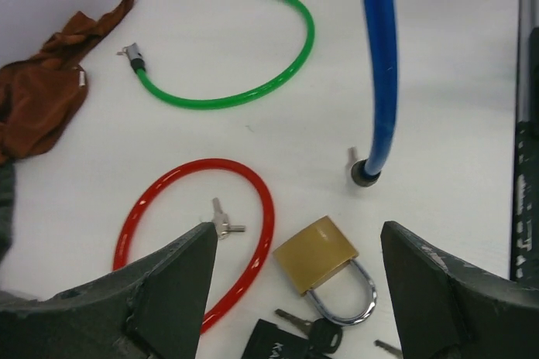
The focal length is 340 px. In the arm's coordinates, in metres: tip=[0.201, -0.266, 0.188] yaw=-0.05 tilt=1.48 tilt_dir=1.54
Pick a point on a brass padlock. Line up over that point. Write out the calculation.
Brass padlock: pixel (315, 254)
Going straight down, the gripper lands at: (332, 317)
Offset right in the image ≈ -0.012 m
Offset up in the image ≈ 0.054 m
Image right, in the arm's axes = (cos(yaw), sin(yaw)) = (cos(-0.05), sin(-0.05)) = (0.999, -0.050)
Image up, in the arm's axes = (-sin(yaw), cos(yaw)) = (0.050, 0.999)
Move = offset right × image right + offset up × image up = -0.012 × (0.999, -0.050) + 0.054 × (0.050, 0.999) = (-0.009, 0.055) m
New position = tip + move = (0.201, -0.266) + (-0.009, 0.055) = (0.192, -0.211) m
Distance to move = √((-0.009)² + 0.055²) = 0.056 m
Lined up to begin with (within 0.02 m)? 0.056 ≥ 0.02, so no
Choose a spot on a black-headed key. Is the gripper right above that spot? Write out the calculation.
Black-headed key: pixel (324, 333)
Going straight down, the gripper lands at: (332, 317)
Offset right in the image ≈ -0.007 m
Offset up in the image ≈ -0.011 m
Image right, in the arm's axes = (cos(yaw), sin(yaw)) = (cos(-0.05), sin(-0.05)) = (0.999, -0.050)
Image up, in the arm's axes = (-sin(yaw), cos(yaw)) = (0.050, 0.999)
Move = offset right × image right + offset up × image up = -0.007 × (0.999, -0.050) + (-0.011) × (0.050, 0.999) = (-0.008, -0.011) m
New position = tip + move = (0.201, -0.266) + (-0.008, -0.011) = (0.193, -0.277) m
Distance to move = √((-0.008)² + (-0.011)²) = 0.014 m
Lined up (within 0.02 m)? 0.014 < 0.02, so yes
